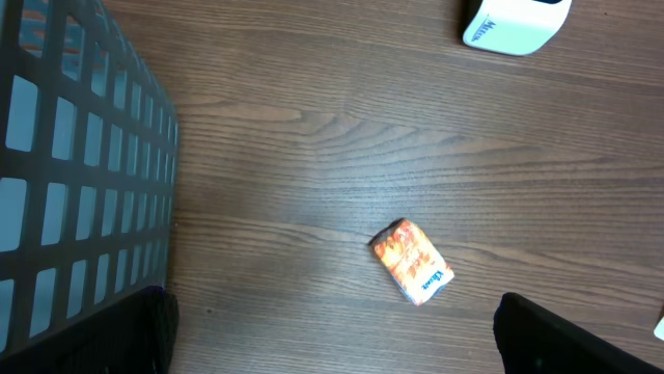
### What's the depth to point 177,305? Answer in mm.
340 mm

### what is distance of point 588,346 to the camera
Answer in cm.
6.4 cm

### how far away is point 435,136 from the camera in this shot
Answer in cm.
37.9 cm

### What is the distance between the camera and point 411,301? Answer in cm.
36.4 cm

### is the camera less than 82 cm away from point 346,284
yep

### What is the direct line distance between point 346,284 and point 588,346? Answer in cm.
30.5 cm

